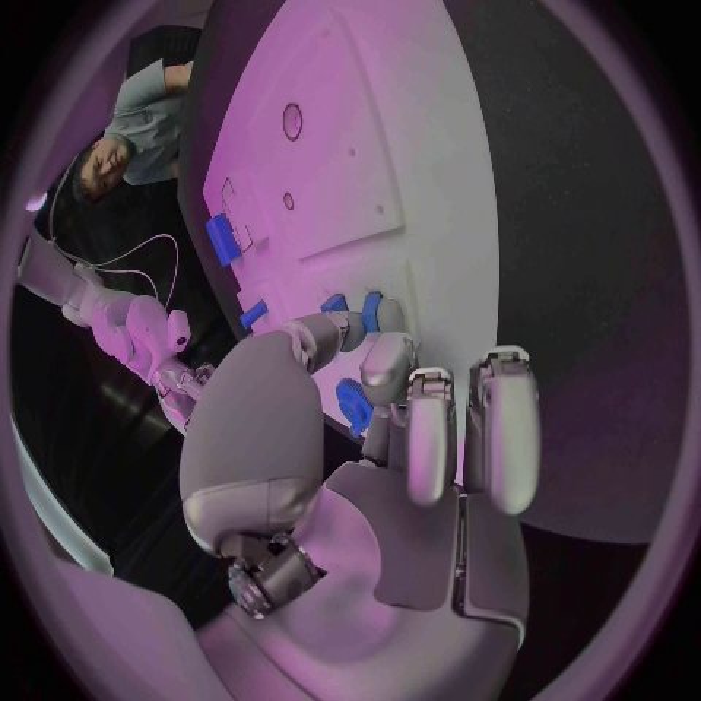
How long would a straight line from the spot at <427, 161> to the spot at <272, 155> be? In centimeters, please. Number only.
12.8

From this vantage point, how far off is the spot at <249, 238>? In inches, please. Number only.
7.1

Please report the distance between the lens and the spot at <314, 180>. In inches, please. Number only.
4.6

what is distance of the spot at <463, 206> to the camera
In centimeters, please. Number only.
8.1

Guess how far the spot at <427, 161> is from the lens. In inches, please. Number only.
3.1

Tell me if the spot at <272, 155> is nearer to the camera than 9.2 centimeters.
no

